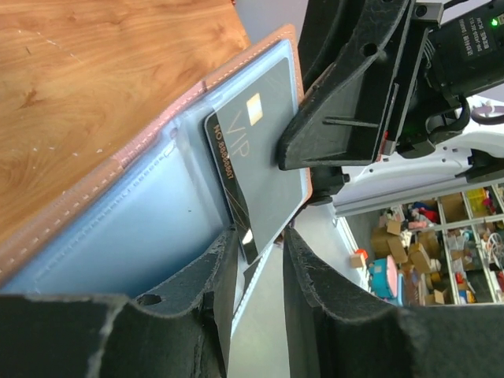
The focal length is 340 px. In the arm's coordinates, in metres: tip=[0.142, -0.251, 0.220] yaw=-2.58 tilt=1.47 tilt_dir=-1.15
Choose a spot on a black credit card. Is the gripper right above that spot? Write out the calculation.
Black credit card: at (257, 165)
Going straight down, the gripper lands at: (30, 291)
Gap right in the picture: about -0.015 m (measured in the arm's xy plane; from this camera angle, the point appears right of the landing spot)
Gap up in the picture: about 0.023 m
Picture right, in the arm's axes = (cos(yaw), sin(yaw)) = (cos(-2.58), sin(-2.58)) = (-0.846, -0.533)
Picture up, in the arm's axes = (-sin(yaw), cos(yaw)) = (0.533, -0.846)
Move = gap right * picture right + gap up * picture up = -0.015 * (-0.846, -0.533) + 0.023 * (0.533, -0.846) = (0.025, -0.011) m
New position = tip + move = (0.142, -0.251) + (0.025, -0.011) = (0.167, -0.262) m
Distance to move = sqrt(0.025^2 + (-0.011)^2) = 0.027 m
Lined up (within 0.02 m)? 0.027 >= 0.02, so no
